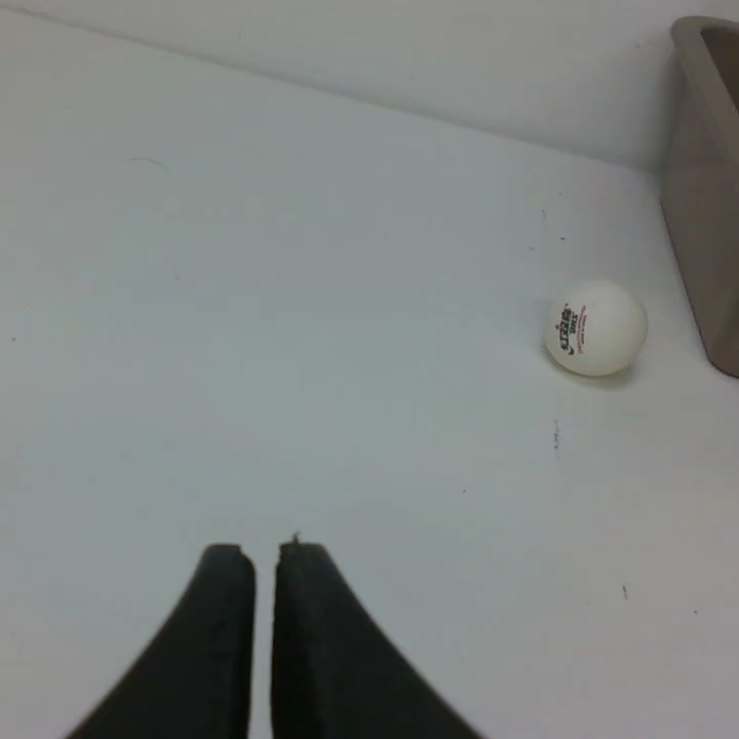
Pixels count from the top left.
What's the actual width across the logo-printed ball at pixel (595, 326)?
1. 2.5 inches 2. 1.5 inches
2
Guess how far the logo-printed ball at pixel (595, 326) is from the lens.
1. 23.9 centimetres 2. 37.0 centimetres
2
